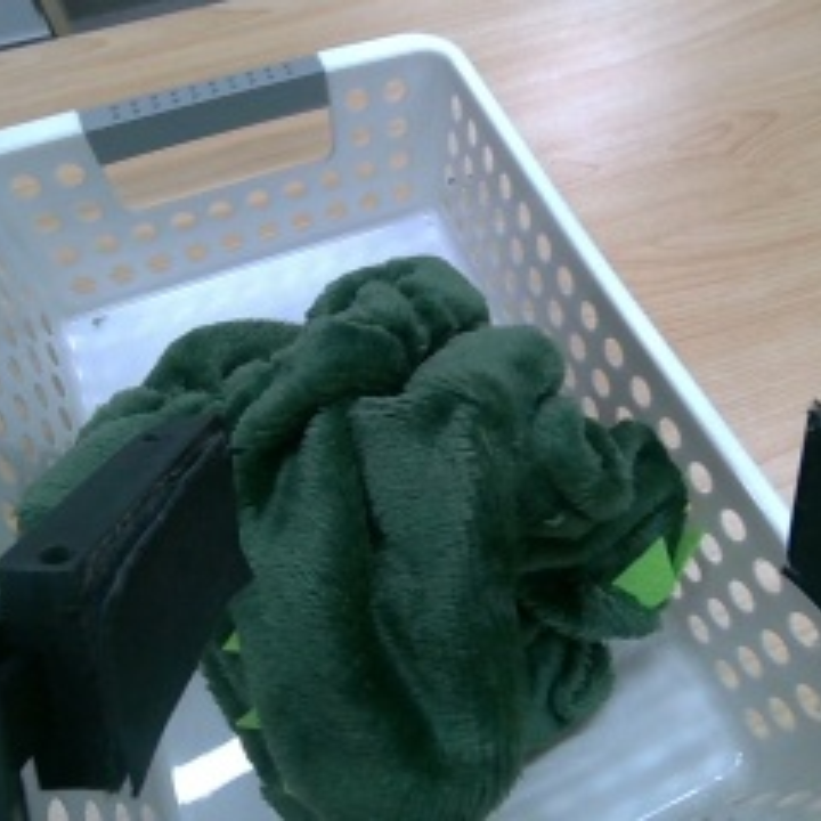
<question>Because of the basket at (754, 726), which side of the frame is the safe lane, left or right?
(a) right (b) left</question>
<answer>b</answer>
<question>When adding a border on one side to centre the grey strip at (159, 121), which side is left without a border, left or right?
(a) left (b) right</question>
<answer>b</answer>
